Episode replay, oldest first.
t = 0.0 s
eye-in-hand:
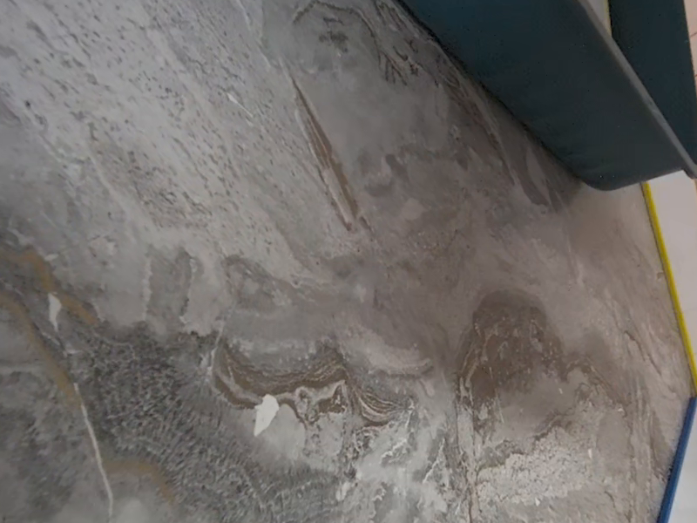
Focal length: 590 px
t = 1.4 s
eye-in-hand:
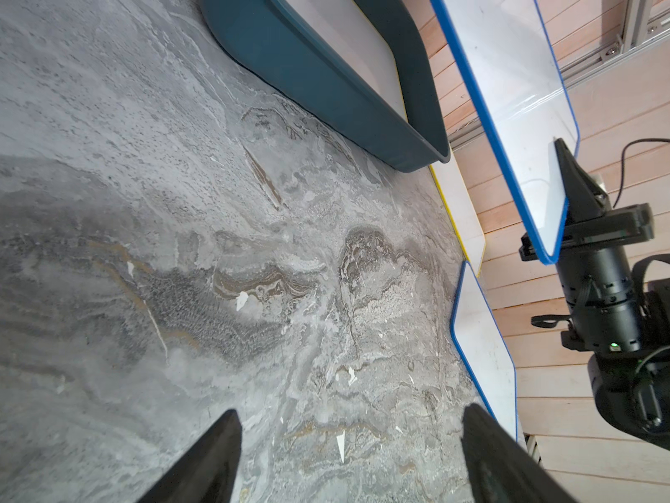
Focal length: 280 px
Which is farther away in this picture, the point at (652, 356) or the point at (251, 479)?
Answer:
The point at (652, 356)
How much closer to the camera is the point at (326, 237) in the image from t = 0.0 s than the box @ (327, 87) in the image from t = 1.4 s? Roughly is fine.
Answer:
0.04m
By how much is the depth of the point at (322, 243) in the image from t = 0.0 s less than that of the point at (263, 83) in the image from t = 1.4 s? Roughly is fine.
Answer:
0.05m
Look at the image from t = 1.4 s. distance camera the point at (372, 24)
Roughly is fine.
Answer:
0.43m
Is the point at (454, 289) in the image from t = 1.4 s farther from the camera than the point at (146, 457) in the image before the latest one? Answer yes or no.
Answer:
Yes
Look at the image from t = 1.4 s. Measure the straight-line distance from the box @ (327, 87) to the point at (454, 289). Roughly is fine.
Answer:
0.36m
